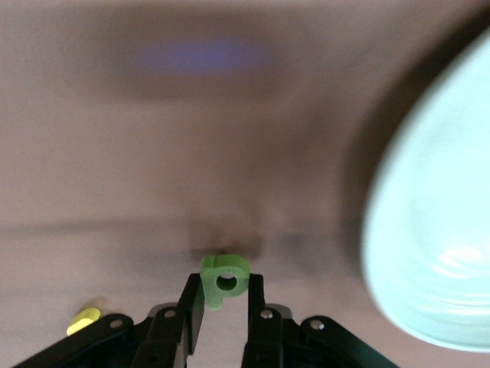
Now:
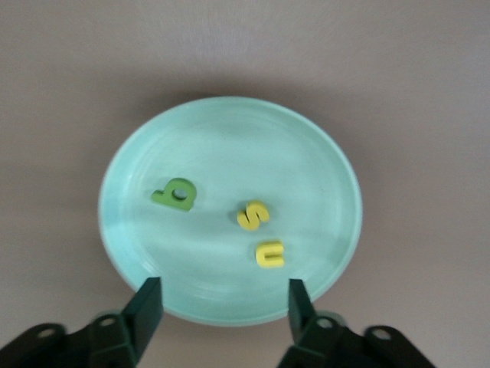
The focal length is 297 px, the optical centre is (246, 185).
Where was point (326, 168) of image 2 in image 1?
out of view
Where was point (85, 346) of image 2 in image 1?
on the gripper
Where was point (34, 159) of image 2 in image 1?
[212, 155]
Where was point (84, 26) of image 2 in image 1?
out of view
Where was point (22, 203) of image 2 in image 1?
[196, 230]
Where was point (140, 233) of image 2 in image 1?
[392, 240]
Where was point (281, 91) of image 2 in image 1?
out of view
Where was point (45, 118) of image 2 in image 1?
[231, 74]
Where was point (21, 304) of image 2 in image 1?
[200, 356]
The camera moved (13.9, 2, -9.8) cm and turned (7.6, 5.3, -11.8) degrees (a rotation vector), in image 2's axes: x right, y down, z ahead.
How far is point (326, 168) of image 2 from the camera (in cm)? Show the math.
Same point in image 1: out of view, so can't triangulate
Estimated depth ~ 22.6 cm
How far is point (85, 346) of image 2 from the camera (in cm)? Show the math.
Same point in image 1: it moves with the camera, so can't triangulate
Estimated depth ~ 10.4 cm
